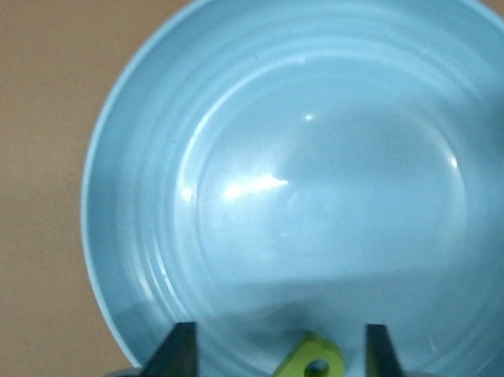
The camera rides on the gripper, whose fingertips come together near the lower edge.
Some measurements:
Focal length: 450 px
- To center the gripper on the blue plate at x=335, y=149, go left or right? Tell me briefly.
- Easy: right.
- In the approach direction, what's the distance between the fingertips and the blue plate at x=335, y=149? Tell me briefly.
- 1.4 in in the pointing direction.
